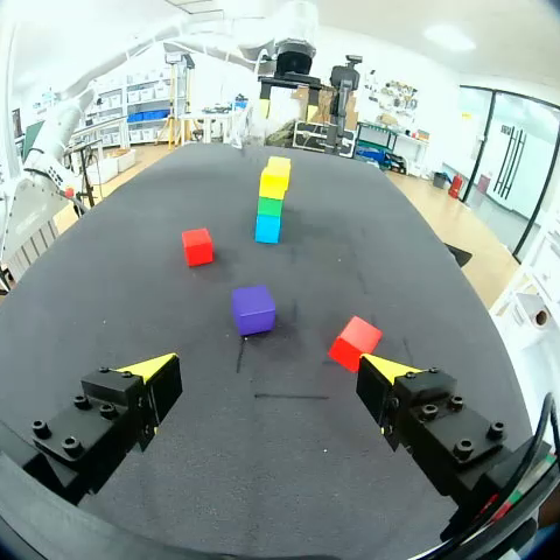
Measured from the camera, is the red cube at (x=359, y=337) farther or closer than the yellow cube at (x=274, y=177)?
closer

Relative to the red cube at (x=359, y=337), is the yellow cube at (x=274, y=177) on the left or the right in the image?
left

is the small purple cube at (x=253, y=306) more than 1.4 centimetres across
yes

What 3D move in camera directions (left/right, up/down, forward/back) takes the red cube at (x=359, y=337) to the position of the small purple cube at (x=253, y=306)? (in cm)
8.4 centimetres to the left, 2.4 centimetres up, 1.5 centimetres forward

